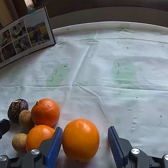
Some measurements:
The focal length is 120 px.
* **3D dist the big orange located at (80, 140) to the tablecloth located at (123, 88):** 10 cm
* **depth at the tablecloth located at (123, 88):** 16 cm
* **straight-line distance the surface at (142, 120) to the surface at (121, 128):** 3 cm
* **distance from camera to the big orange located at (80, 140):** 9 cm
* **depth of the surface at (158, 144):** 9 cm
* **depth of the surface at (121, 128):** 12 cm
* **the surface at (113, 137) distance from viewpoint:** 9 cm
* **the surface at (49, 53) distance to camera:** 31 cm
